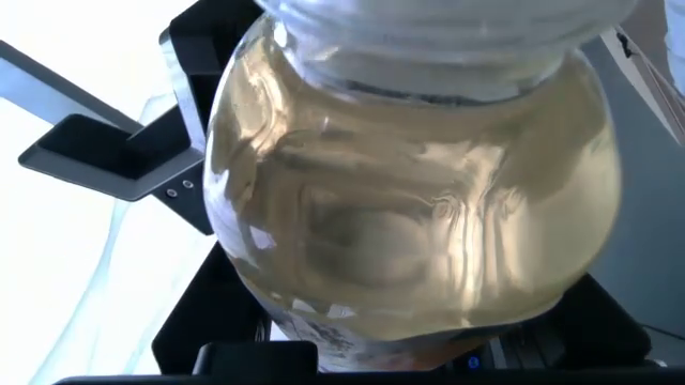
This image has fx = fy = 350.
I'd like the distance from the camera to the spot at [657, 151].
A. 1.75 meters
B. 1.23 meters
B
Could you work out the distance between the spot at [632, 139] and the spot at [638, 178]?
A. 0.20 meters
B. 0.09 meters
A
Checking: how far is the spot at [668, 176] from the spot at [657, 151]?
A. 0.13 meters
B. 0.07 meters
A
Can you see whether the spot at [668, 176] or the spot at [632, 139] is farther from the camera?
A. the spot at [632, 139]
B. the spot at [668, 176]
A
Depth reading at the spot at [630, 133]?
A. 1.35 meters
B. 0.71 meters
A
Determine whether the spot at [658, 218] is positioned at a distance of less than 0.5 meters from the camera.
A. No
B. Yes
A
how far away is the spot at [638, 178] from the camera in this shot
A. 1.22 meters
B. 0.58 meters
A
How far is the spot at [658, 218] to the spot at [630, 133]?
A. 0.12 meters
B. 0.28 meters
C. 0.19 meters
D. 0.42 meters
D
